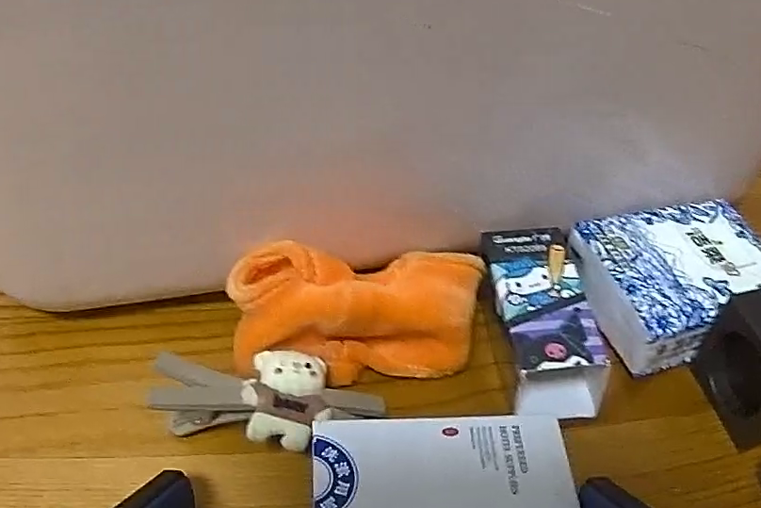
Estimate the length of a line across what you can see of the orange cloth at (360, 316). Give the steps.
Real size: about 6.0 cm
Opposite edges: (236, 308), (474, 325)
Size in the image = sqrt((474 - 236)^2 + (325 - 308)^2) = 239 px
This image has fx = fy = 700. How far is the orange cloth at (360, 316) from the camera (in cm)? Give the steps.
Depth = focal length * real size / size in the image = 700 * 6.0 / 239 = 17.6 cm
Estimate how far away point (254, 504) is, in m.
0.16
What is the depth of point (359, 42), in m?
0.14
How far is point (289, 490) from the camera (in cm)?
16.3
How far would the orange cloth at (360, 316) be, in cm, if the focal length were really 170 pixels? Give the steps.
Depth = focal length * real size / size in the image = 170 * 6.0 / 239 = 4.3 cm
